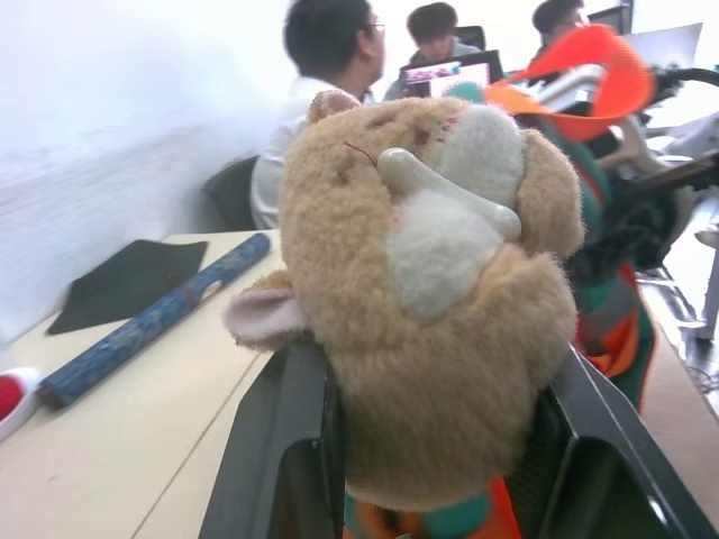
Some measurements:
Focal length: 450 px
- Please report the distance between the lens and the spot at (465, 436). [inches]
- Estimated at 2.6 in.
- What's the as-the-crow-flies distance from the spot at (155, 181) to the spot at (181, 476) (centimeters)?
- It's about 64.9 cm.
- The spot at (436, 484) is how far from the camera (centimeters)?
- Roughly 6.9 cm from the viewpoint.
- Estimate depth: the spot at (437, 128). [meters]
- Depth: 0.089 m.
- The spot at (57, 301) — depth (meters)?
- It's about 0.674 m away.
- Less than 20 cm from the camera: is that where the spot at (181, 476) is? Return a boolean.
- false
